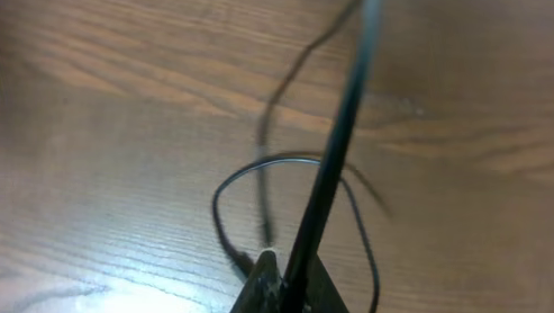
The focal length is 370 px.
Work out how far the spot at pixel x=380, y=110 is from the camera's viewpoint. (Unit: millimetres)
Roughly 360 millimetres.

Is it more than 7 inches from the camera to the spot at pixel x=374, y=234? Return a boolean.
true

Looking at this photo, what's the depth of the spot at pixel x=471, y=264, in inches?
13.9 inches or so.

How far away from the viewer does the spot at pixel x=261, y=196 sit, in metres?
Depth: 0.348 metres.

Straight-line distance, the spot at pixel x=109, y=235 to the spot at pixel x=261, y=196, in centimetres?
That's roughly 14.5 centimetres.

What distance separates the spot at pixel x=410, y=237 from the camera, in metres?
About 0.353 metres from the camera.

